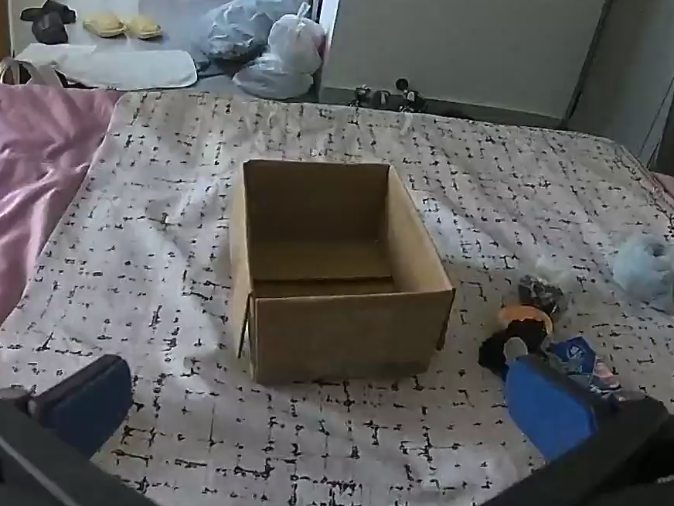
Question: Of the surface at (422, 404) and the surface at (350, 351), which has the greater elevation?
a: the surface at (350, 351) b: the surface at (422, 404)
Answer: a

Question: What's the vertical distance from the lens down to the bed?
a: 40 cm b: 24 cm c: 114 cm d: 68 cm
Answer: a

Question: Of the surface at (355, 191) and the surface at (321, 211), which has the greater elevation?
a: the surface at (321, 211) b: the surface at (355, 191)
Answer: b

